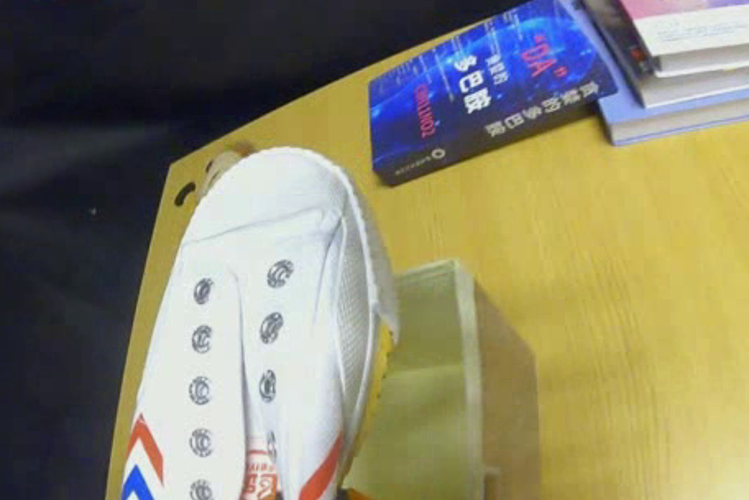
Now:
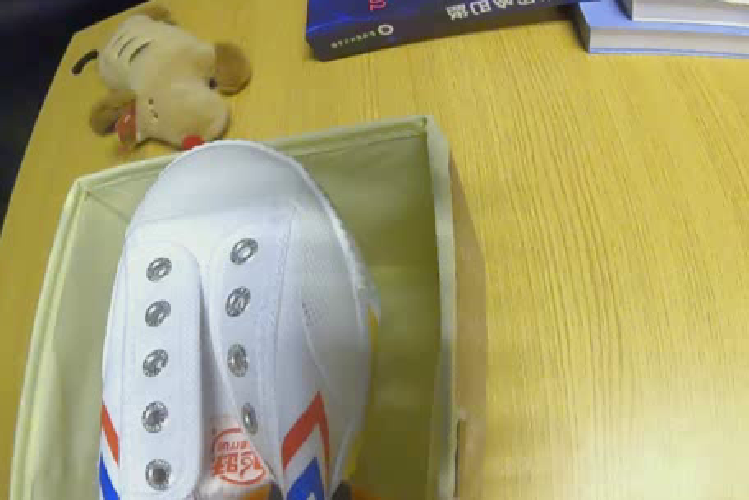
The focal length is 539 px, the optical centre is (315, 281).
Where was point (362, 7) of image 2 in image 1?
[415, 134]
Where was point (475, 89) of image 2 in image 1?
[519, 198]
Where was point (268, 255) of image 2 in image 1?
moved
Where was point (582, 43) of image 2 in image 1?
[607, 138]
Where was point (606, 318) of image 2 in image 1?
[643, 386]
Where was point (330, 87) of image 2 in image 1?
[399, 211]
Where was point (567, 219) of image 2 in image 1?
[605, 305]
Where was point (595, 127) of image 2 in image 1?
[624, 217]
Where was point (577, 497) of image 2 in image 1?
out of view
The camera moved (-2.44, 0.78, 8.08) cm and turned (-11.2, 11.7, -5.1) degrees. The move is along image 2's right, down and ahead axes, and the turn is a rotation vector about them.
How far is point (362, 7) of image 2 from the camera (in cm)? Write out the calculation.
In image 1: (415, 134)
Lens distortion: too large to triangulate
Depth by eye ≈ 42.2 cm
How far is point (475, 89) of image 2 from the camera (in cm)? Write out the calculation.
In image 1: (519, 198)
Lens distortion: too large to triangulate
Depth by eye ≈ 40.7 cm
